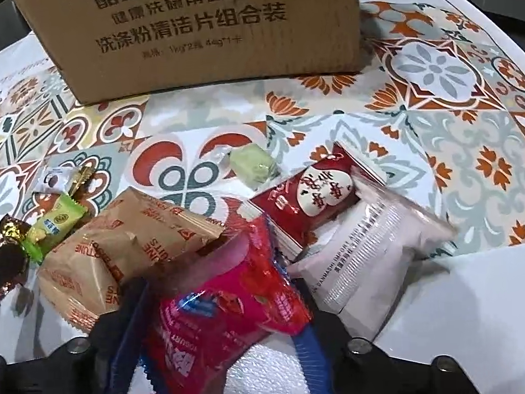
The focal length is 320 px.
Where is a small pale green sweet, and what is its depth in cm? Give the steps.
Location: (255, 166)
Edges: (237, 177), (267, 152)
Apparent size = sqrt((267 - 237)^2 + (177 - 152)^2) = 39 px
Actual size ≈ 2.0 cm
Distance = focal length * actual size / apparent size = 320 * 2.0 / 39 = 16.4 cm
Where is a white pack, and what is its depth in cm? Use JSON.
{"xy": [372, 253], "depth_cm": 10.1}
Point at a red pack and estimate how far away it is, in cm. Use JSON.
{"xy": [311, 197], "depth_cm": 12.8}
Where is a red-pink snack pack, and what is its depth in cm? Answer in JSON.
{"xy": [224, 309], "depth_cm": 10.1}
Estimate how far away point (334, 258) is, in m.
0.104
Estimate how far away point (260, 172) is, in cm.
15.5
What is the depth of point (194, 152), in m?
0.188
